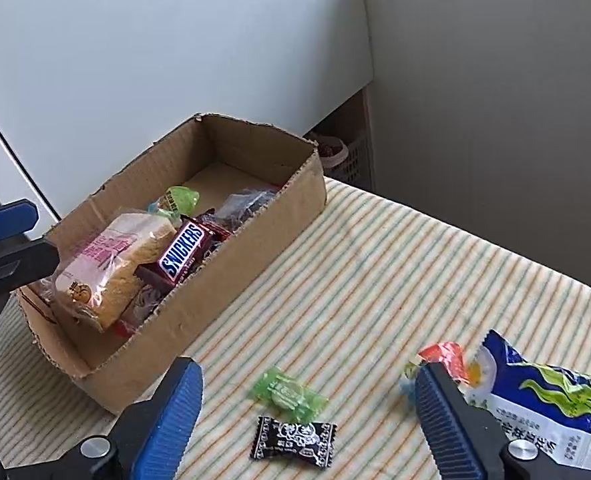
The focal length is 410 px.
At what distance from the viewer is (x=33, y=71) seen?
0.32 metres

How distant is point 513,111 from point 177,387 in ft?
2.30

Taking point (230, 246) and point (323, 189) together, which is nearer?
point (230, 246)

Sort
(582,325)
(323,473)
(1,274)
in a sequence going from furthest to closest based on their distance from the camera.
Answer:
(582,325) > (323,473) > (1,274)

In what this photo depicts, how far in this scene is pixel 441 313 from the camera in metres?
0.27

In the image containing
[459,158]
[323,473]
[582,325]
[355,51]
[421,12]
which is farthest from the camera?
[459,158]

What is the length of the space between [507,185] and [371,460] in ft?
2.18

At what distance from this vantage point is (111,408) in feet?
0.83

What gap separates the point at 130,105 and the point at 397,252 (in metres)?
0.33

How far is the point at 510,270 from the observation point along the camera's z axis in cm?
28.1

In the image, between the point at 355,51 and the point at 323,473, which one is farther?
the point at 355,51

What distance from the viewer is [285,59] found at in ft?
1.89

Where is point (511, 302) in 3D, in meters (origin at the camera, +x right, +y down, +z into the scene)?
(0.155, 0.044, 0.264)

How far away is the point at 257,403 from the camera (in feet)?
0.84

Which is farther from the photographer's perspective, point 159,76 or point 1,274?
point 159,76

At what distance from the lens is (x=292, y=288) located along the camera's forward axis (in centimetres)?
31.3

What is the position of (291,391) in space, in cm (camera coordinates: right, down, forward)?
(-0.3, 9.8, 25.4)

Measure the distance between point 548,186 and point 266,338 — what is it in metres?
0.63

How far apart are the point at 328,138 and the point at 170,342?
2.158ft

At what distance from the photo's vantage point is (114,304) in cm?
28.8

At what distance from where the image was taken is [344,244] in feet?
1.08

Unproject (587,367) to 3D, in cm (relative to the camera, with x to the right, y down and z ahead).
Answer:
(19.8, 8.4, 21.8)

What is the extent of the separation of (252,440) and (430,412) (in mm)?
177
